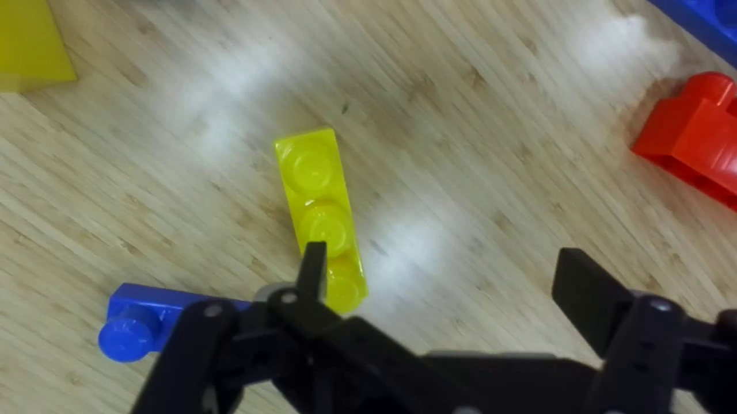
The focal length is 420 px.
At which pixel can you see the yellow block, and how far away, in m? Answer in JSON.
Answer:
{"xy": [314, 177], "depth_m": 0.193}

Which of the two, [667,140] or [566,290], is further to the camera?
[667,140]

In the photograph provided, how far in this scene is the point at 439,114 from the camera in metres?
0.251

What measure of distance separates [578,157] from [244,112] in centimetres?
21.0

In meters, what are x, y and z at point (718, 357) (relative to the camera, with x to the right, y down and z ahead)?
(0.092, 0.039, 0.111)

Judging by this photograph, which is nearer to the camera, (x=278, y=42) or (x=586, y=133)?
(x=278, y=42)

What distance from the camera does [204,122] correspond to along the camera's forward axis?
228 millimetres

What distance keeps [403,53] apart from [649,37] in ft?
0.515

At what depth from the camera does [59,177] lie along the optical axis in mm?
221

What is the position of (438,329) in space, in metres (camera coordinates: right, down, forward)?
(0.047, 0.081, 0.284)

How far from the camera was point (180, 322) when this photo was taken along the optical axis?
3.99 inches

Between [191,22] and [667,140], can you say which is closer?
[191,22]

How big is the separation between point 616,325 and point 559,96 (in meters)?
0.179

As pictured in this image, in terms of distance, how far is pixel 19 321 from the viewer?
0.774 ft

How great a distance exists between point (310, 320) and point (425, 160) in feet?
0.557

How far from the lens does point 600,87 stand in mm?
265

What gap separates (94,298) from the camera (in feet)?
0.785

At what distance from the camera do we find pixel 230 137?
0.232 metres
